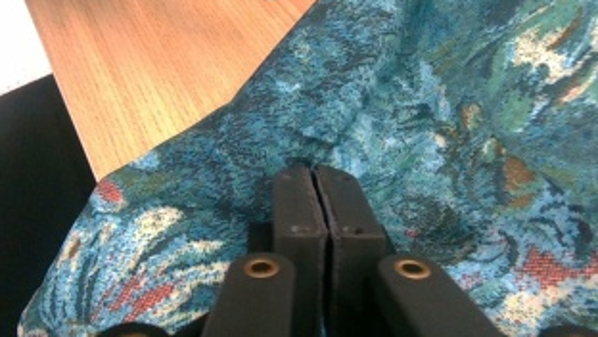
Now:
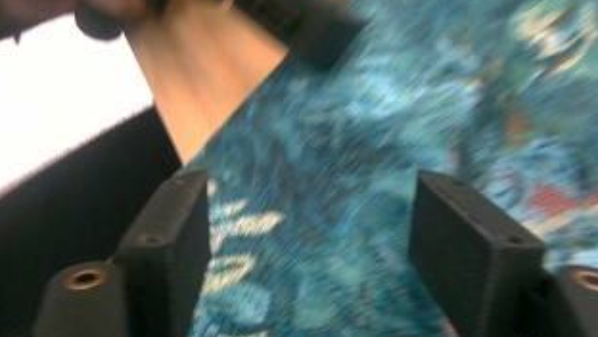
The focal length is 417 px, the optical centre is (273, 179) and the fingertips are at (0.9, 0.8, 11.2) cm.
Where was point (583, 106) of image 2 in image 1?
[592, 152]
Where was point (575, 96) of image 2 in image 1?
[583, 137]
